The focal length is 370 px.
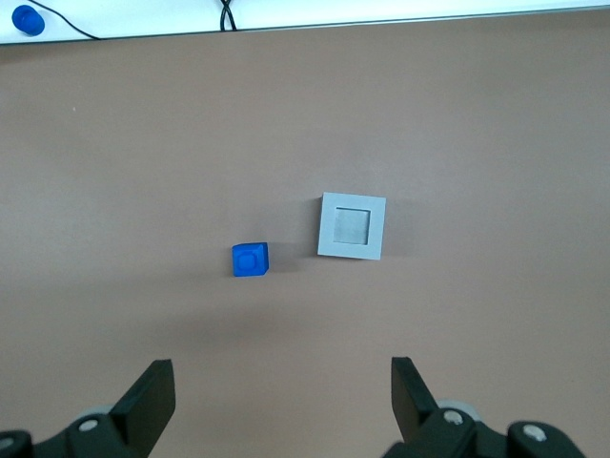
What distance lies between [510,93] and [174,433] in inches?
31.46

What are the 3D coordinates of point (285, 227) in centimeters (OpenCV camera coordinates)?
(-3.9, -0.3, 60.9)

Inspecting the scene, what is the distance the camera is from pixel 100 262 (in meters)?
0.606

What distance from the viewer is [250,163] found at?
0.607 meters

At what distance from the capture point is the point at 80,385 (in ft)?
1.991

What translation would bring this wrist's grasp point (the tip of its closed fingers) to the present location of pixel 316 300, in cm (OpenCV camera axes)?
(2.2, 6.3, 45.5)

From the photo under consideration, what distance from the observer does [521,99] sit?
610 millimetres

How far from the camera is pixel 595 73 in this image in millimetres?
611

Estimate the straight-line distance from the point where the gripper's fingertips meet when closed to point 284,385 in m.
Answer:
0.500

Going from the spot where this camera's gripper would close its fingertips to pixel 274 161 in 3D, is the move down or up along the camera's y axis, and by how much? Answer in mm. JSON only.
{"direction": "up", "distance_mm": 165}

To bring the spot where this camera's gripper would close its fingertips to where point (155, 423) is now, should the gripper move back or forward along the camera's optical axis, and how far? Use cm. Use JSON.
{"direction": "back", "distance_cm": 3.2}

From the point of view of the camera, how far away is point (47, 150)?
60.4 cm

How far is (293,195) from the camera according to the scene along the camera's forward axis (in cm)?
60.8

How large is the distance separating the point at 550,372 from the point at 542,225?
248 millimetres

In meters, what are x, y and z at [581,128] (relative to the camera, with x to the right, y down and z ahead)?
(0.458, -0.170, 0.611)

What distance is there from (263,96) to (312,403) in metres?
0.515

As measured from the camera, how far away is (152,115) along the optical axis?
0.605 m

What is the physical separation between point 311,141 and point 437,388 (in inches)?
18.25

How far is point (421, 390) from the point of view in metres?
0.110

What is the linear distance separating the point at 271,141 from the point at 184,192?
16.6 centimetres

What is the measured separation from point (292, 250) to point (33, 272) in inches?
17.00

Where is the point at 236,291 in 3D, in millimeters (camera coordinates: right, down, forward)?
(-120, 102, 608)
